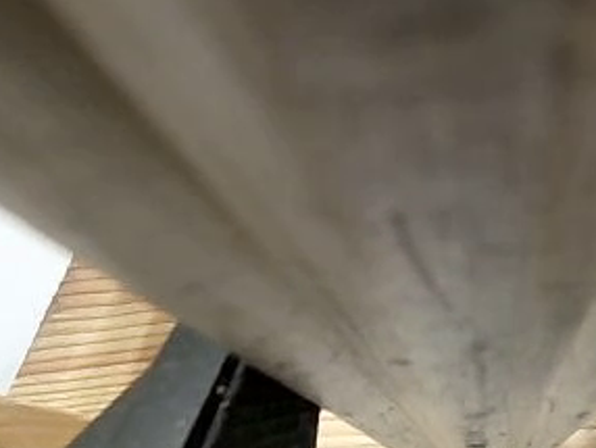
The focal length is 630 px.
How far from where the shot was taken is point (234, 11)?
1.38 inches

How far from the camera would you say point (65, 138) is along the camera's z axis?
0.044 m

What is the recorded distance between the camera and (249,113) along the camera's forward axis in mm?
40

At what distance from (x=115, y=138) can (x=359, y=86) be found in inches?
0.64

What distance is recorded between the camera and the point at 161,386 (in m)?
0.070

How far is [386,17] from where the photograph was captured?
0.033 meters

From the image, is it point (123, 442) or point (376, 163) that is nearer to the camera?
point (376, 163)

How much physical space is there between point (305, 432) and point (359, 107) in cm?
5.7

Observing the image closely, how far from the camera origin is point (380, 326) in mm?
60

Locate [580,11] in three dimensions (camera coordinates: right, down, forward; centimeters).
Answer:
(1.5, -1.1, 3.1)

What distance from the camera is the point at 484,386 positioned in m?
0.070

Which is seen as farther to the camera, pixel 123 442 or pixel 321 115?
pixel 123 442

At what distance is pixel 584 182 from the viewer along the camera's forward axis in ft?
0.133

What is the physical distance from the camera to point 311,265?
0.053m

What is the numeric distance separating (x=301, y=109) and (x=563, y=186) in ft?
0.061

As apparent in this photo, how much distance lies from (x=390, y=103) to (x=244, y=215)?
0.053 feet

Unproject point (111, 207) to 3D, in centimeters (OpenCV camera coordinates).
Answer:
(-1.3, -0.1, 4.9)

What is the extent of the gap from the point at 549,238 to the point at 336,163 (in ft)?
0.058

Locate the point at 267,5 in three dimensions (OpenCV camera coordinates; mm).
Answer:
(-2, -12, 34)
